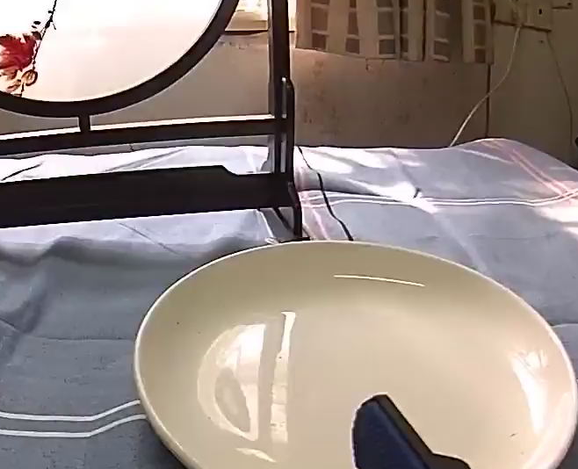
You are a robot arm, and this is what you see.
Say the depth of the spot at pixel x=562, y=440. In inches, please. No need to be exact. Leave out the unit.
9
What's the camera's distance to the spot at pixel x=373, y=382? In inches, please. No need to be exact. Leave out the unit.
12
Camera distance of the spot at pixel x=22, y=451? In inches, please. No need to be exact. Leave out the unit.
9
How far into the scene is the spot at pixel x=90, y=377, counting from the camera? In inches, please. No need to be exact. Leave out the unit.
12
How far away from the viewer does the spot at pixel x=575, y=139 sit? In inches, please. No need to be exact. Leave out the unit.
51
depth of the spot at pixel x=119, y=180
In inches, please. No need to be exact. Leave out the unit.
18
